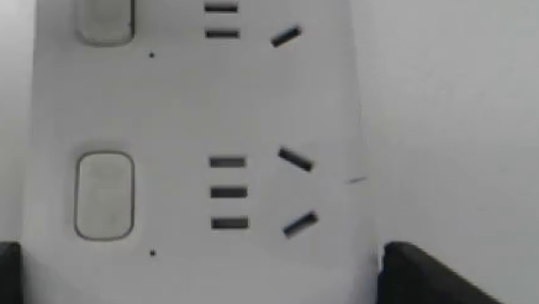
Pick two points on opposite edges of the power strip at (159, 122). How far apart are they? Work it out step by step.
True size ≈ 7.0 cm
Opposite edges: (32, 122), (359, 122)
Apparent size = 359 − 32 = 327 px
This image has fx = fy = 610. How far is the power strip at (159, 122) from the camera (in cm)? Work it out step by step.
Distance from the camera = focal length × true size / apparent size = 610 × 7.0 / 327 = 13.1 cm
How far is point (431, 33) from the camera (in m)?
0.175
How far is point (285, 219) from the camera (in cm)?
12.3
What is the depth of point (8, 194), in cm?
15.1
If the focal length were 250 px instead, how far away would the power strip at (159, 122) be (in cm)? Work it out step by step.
Distance from the camera = focal length × true size / apparent size = 250 × 7.0 / 327 = 5.4 cm
